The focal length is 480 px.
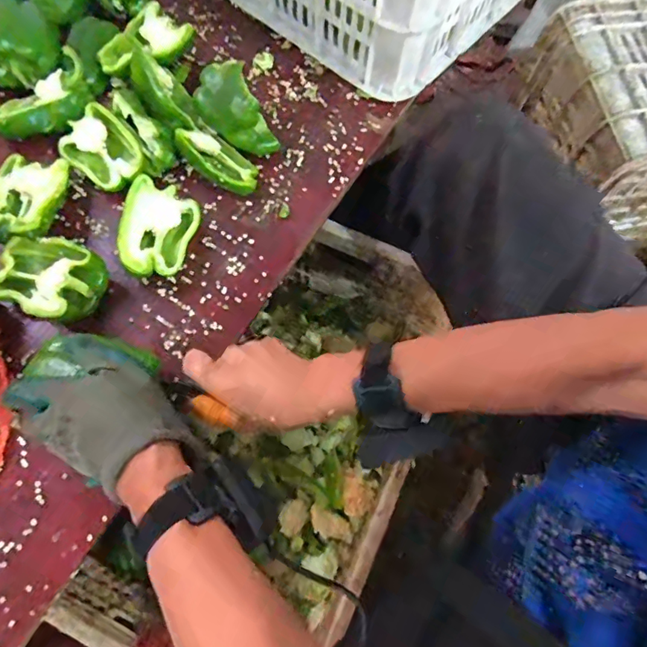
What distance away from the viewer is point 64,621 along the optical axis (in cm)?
44.6

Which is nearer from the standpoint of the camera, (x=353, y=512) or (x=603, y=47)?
(x=353, y=512)

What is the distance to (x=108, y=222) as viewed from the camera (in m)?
0.527

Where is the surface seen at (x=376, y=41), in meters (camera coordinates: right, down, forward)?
(0.059, -0.312, 0.535)

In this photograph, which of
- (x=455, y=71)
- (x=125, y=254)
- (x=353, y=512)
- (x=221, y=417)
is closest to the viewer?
(x=221, y=417)

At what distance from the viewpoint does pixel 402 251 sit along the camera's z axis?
1.962ft

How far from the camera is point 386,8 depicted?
0.496m

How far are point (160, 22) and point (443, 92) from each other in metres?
0.682

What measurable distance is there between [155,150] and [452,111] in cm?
76.6

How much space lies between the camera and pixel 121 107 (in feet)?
1.739

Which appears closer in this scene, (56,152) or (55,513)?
(55,513)

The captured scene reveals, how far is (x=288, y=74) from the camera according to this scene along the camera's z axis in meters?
0.611

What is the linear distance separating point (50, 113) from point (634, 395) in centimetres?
60.9

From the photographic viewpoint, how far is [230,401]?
0.390 m

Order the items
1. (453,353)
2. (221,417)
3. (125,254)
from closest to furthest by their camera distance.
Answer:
(453,353) → (221,417) → (125,254)

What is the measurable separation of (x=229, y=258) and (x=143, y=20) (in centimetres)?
32.0

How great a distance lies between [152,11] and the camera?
576mm

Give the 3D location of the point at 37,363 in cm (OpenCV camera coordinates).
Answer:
(-24.9, 3.4, 42.1)

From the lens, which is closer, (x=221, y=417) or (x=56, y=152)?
(x=221, y=417)

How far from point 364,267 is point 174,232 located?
26.0 centimetres

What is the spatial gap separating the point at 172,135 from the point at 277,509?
435 millimetres

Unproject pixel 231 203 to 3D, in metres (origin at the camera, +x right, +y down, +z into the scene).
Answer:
(-0.103, -0.135, 0.540)

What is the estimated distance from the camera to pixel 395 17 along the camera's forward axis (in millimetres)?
500
